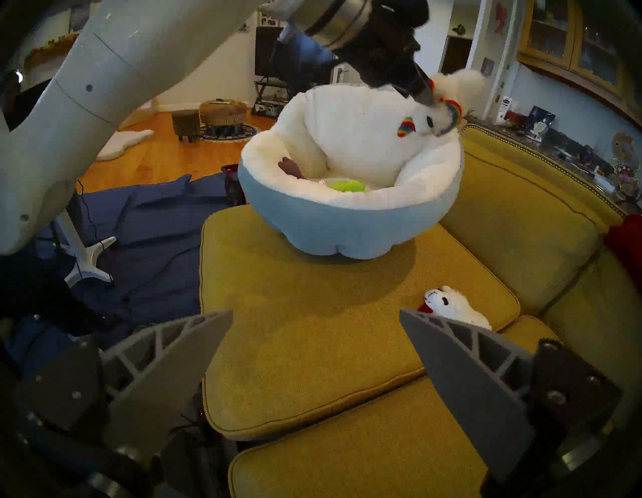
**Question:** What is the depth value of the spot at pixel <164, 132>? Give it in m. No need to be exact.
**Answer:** 3.15 m

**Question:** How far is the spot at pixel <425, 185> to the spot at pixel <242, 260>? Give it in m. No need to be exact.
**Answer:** 0.40 m

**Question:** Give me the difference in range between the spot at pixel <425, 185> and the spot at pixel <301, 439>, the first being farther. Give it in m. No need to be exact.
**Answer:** 0.11 m

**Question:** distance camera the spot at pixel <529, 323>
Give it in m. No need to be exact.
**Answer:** 0.47 m

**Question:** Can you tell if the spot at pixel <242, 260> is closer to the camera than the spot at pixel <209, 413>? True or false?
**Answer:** False

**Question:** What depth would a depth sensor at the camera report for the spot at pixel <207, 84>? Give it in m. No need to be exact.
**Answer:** 3.93 m

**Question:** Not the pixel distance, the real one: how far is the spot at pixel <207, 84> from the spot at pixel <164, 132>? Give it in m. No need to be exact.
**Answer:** 1.48 m

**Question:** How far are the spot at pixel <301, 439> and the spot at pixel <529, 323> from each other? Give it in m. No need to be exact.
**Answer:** 0.53 m

